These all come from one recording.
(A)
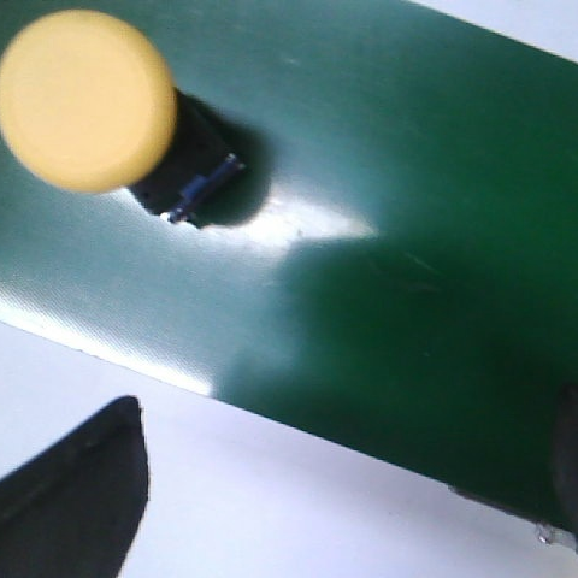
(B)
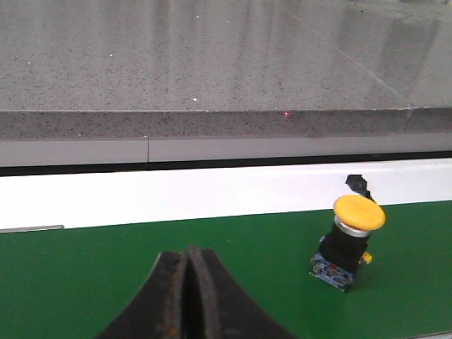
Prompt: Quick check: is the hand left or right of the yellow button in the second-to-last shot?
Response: Right

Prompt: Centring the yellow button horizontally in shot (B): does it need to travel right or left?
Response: Left

